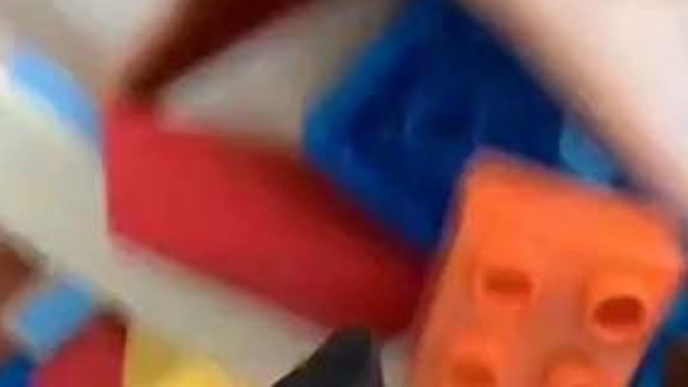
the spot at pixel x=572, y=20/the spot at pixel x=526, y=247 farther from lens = spot at pixel x=572, y=20
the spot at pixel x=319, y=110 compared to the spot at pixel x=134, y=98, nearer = spot at pixel x=319, y=110
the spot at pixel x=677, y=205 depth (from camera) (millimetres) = 114
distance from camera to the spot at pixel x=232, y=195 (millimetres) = 130
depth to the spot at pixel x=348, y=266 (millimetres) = 132
